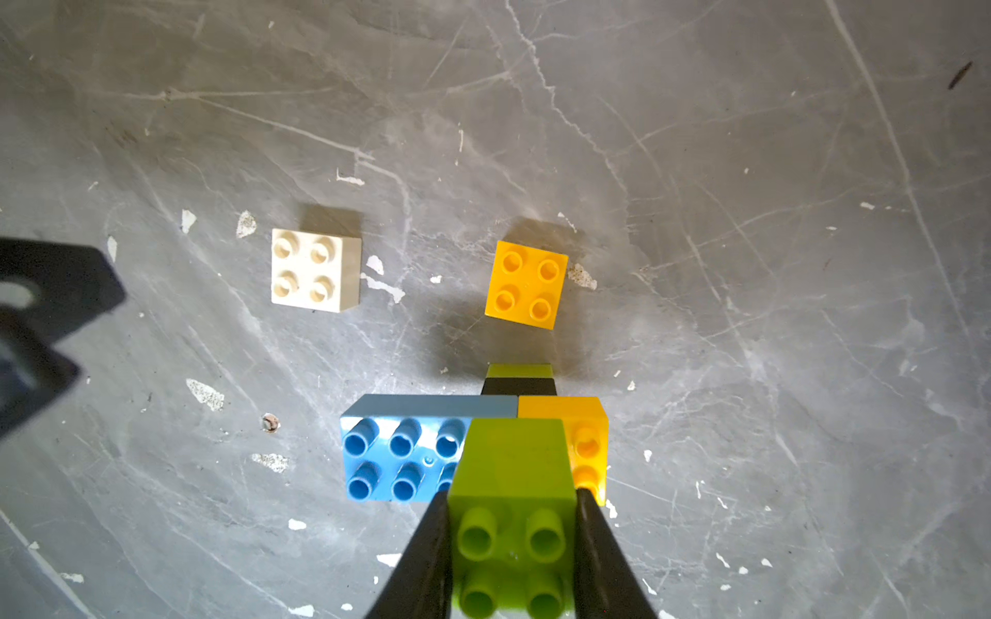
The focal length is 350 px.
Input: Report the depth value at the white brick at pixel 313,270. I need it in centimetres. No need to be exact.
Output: 14 centimetres.
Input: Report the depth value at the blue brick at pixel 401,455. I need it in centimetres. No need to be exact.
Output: 12 centimetres.
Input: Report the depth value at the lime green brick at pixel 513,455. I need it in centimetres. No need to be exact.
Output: 9 centimetres.
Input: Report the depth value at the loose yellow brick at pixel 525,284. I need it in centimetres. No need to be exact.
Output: 13 centimetres.
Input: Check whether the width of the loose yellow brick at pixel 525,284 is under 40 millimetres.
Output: yes
